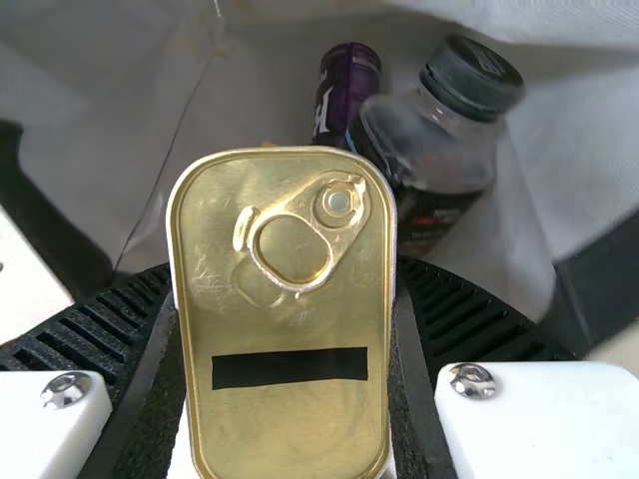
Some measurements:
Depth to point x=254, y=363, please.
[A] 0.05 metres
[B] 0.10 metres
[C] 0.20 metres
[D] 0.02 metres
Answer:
B
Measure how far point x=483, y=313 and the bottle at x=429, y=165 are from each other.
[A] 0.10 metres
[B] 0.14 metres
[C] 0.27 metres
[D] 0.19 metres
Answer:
A
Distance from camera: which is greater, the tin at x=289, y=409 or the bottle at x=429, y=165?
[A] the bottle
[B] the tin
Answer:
A
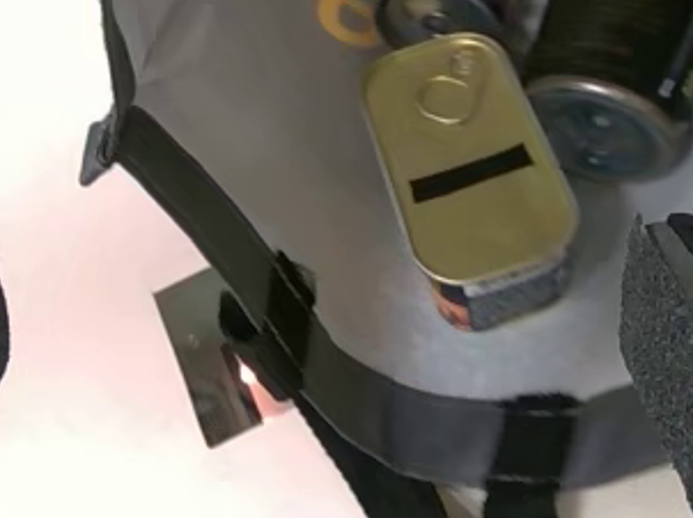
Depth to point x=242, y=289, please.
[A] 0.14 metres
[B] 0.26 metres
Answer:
B
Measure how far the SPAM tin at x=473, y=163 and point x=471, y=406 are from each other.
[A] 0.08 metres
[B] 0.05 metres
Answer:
A
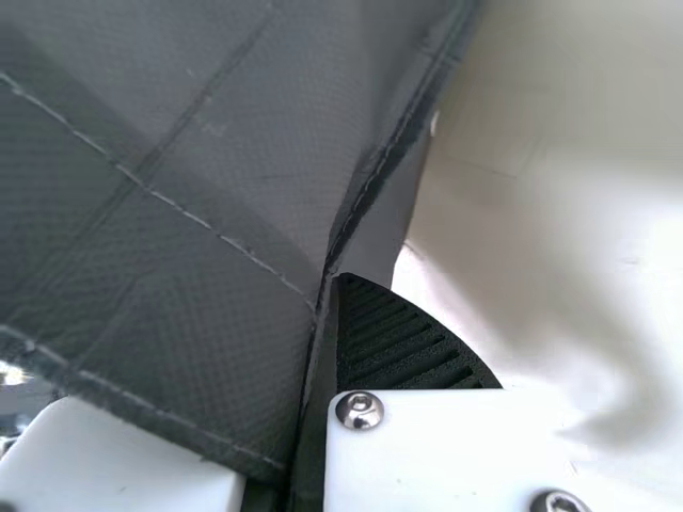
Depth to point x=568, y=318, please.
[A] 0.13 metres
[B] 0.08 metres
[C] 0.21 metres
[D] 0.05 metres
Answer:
C
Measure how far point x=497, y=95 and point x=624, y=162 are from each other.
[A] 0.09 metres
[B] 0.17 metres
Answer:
A
